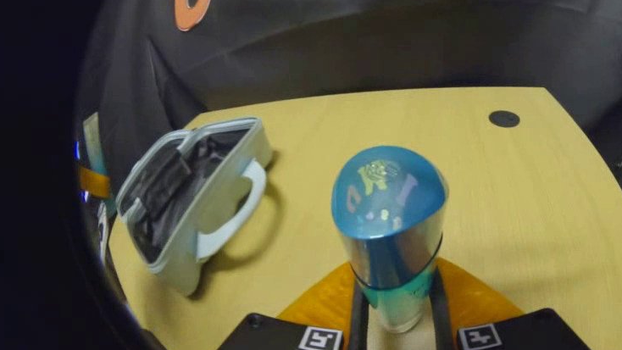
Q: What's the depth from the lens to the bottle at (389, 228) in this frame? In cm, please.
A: 7.1 cm
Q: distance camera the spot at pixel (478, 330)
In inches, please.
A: 2.7 in
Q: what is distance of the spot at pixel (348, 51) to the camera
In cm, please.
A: 60.0 cm
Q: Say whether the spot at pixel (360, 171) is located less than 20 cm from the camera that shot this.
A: Yes
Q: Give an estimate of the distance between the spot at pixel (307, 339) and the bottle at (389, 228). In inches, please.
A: 2.2 in
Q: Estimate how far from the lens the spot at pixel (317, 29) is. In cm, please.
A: 58.6 cm
